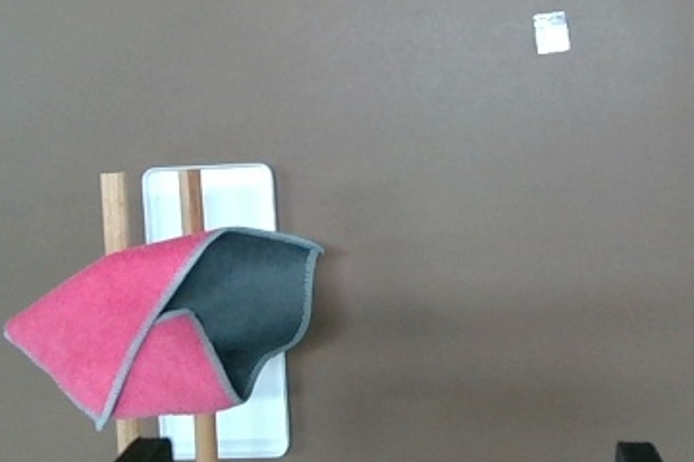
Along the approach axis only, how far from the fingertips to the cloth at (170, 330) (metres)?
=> 0.302
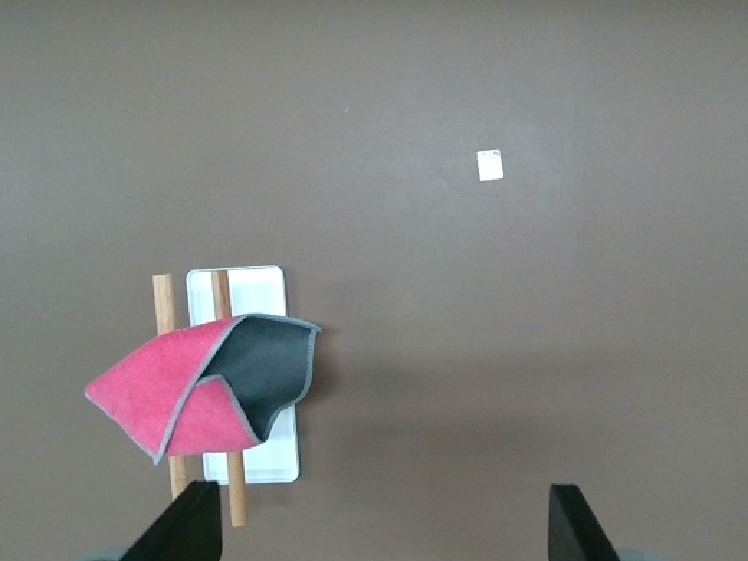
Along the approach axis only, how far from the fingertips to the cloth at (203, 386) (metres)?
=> 0.309
